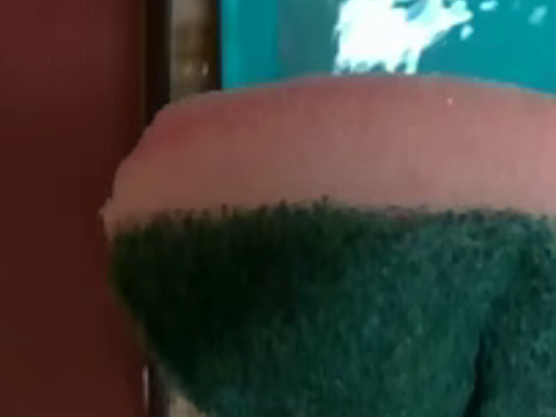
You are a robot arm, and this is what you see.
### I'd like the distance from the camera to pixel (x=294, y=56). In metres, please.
0.231 metres.

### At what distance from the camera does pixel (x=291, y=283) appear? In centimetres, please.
7.5 centimetres.

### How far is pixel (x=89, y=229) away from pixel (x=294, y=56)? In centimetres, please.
7.0 centimetres.

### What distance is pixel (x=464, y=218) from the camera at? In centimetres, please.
7.1 centimetres.

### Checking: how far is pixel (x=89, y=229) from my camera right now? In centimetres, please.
24.0 centimetres.

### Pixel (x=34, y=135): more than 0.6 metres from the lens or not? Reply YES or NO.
NO.

